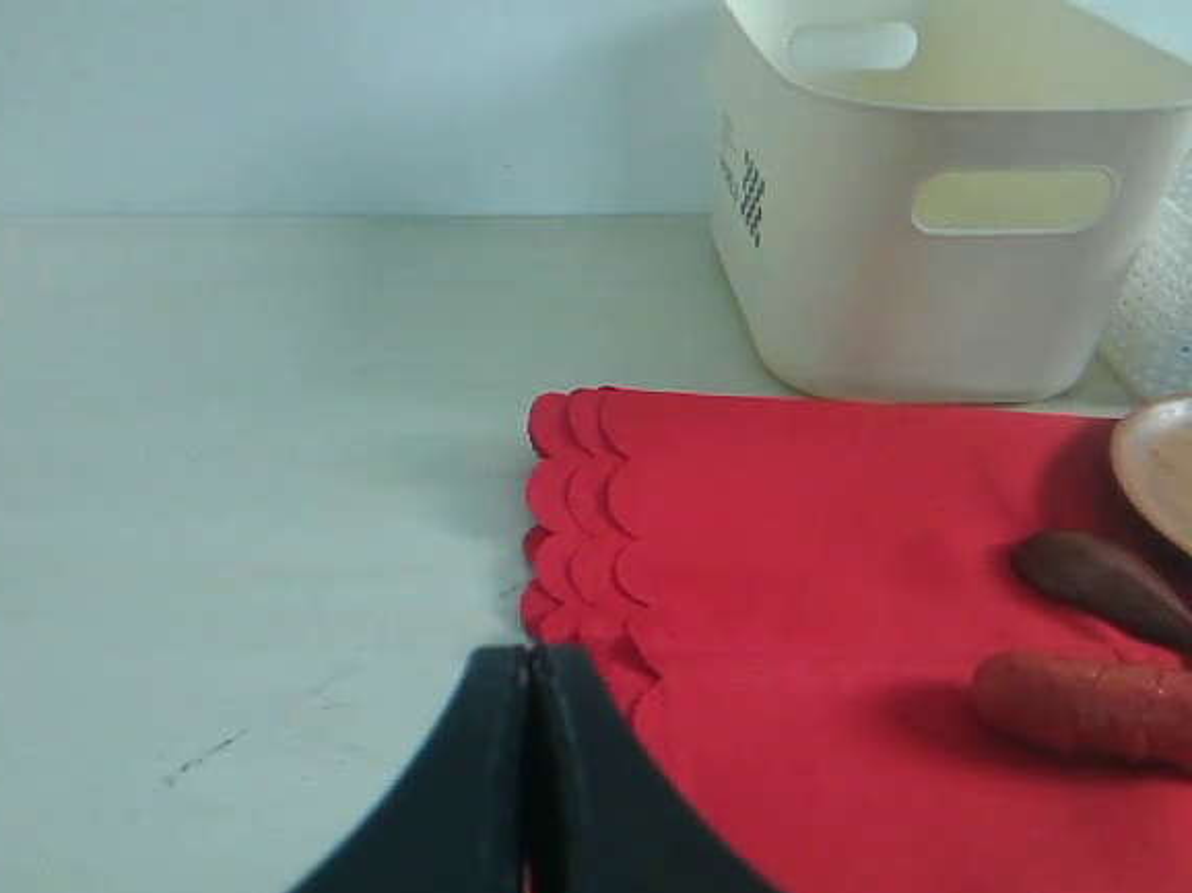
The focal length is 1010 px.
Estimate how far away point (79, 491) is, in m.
0.430
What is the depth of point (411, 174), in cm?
65.2
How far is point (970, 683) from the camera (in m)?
0.337
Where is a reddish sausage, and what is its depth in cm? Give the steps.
Position in the image: (1124, 712)
Opposite edges: (1077, 755), (1090, 661)
Size in pixels = √((1090 − 1077)² + (755 − 661)²) = 95 px
Actual size ≈ 2.8 cm
Depth = focal length × actual size ÷ size in pixels = 1010 × 2.8 ÷ 95 = 29.8 cm
